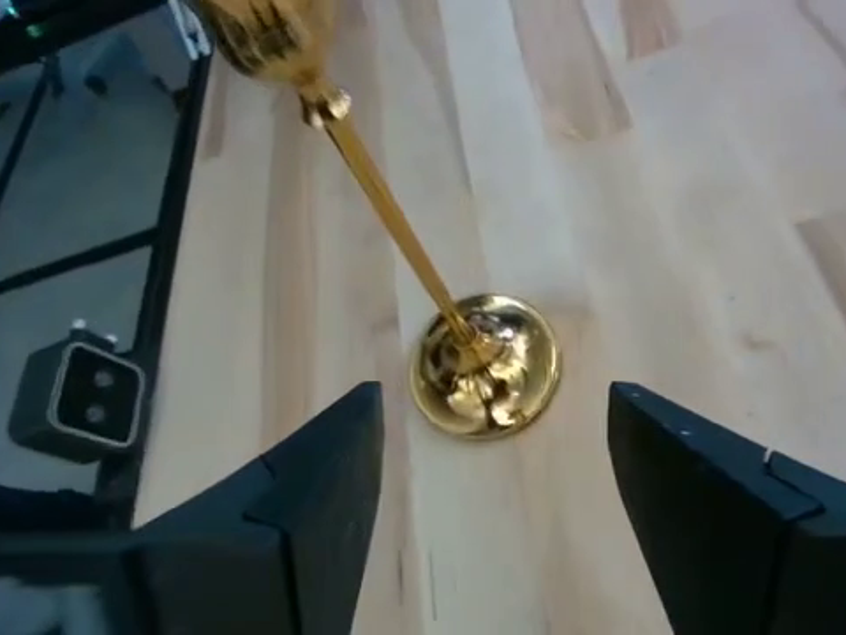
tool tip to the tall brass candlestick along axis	11.7 cm
